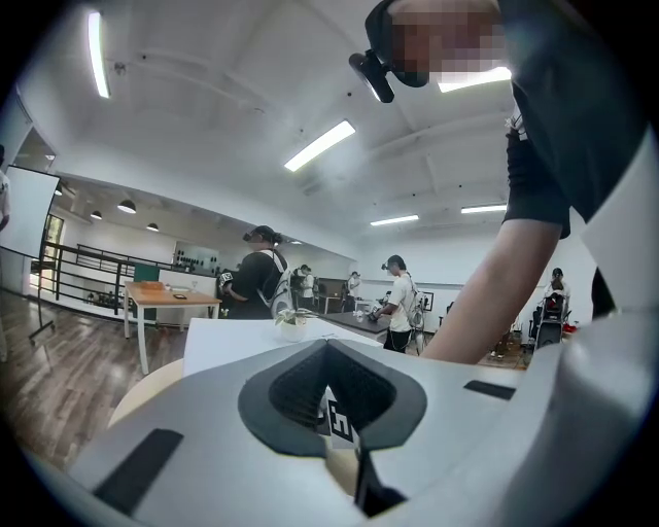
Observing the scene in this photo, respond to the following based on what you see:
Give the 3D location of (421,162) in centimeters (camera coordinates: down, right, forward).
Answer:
(-196.0, 180.9, 242.4)

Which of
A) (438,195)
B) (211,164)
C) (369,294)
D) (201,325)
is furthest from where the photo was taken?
(369,294)

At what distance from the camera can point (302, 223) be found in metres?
4.044

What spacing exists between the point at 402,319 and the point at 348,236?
4145 millimetres

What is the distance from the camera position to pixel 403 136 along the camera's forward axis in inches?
80.11

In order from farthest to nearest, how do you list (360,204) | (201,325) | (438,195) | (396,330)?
1. (360,204)
2. (438,195)
3. (396,330)
4. (201,325)

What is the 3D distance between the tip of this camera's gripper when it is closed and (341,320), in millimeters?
1694

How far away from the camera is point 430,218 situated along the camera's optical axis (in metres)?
3.978

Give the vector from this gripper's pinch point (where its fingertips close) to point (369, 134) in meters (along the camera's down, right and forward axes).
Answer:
(-2.257, 0.695, 2.046)

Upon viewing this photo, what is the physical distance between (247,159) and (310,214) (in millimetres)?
2121

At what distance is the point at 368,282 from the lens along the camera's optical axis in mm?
5695

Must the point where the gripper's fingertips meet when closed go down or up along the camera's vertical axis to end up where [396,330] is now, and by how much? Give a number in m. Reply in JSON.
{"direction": "down", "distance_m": 0.782}

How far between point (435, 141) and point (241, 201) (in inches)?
148.28

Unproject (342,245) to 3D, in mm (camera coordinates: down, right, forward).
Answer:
(-621, 501, 5311)

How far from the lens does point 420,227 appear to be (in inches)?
176.18

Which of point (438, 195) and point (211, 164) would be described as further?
point (438, 195)

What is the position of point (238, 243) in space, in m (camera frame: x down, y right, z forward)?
(-0.845, -3.762, 6.007)

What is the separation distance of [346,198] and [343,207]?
0.461 metres

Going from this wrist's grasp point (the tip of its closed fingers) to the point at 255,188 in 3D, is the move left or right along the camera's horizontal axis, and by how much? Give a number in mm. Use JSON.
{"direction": "left", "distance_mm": 1588}

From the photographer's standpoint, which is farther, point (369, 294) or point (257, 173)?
point (369, 294)

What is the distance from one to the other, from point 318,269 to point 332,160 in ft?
16.594

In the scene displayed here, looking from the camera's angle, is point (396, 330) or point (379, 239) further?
point (379, 239)

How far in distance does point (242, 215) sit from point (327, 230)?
2.582 m

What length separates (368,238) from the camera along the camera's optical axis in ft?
18.913

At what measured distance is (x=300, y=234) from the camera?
13.118ft

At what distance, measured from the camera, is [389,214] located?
4545 millimetres

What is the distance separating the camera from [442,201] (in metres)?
3.290
